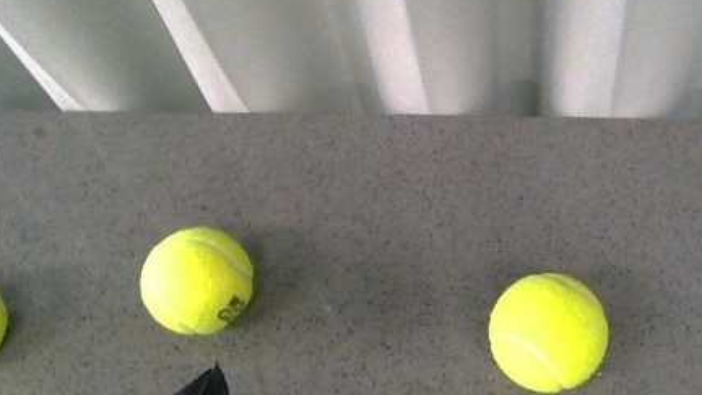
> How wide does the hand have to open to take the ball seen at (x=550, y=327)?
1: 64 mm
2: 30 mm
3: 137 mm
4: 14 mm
1
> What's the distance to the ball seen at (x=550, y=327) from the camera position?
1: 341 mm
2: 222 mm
1
